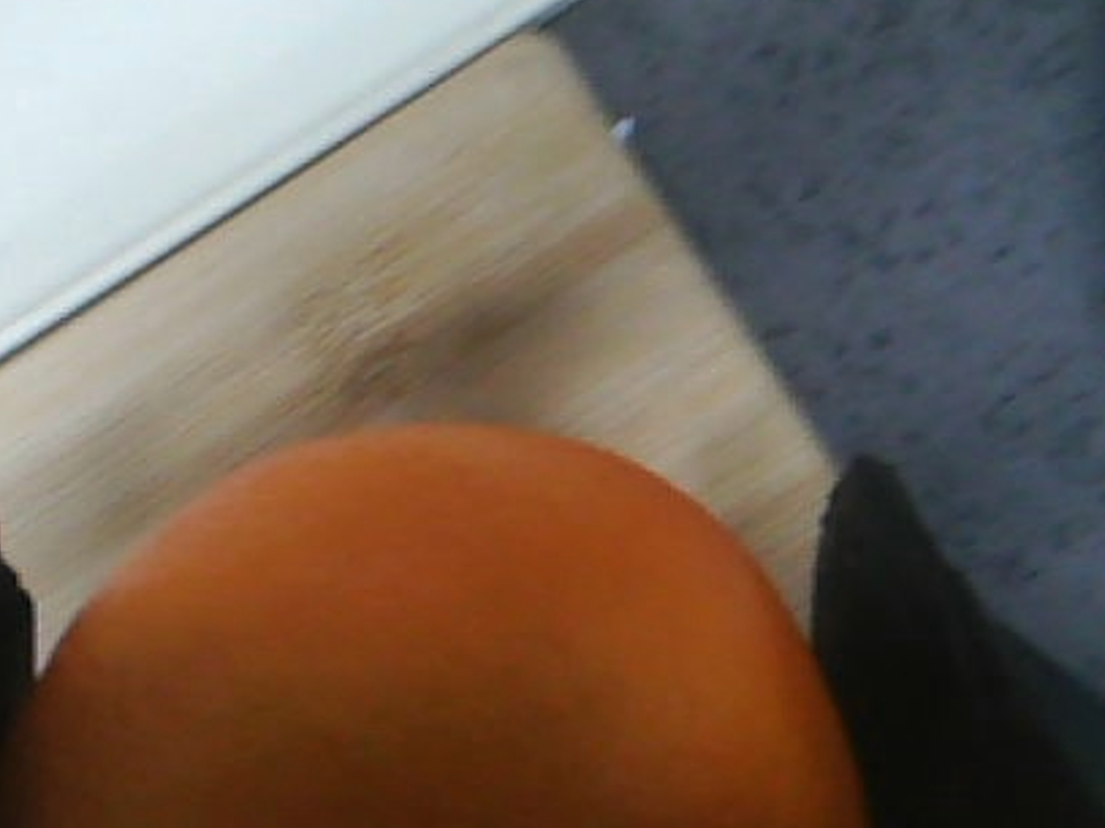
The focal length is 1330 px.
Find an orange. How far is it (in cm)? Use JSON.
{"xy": [454, 699], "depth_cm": 8.6}
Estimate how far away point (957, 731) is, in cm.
8.9
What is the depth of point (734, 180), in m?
0.191
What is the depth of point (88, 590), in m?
0.177
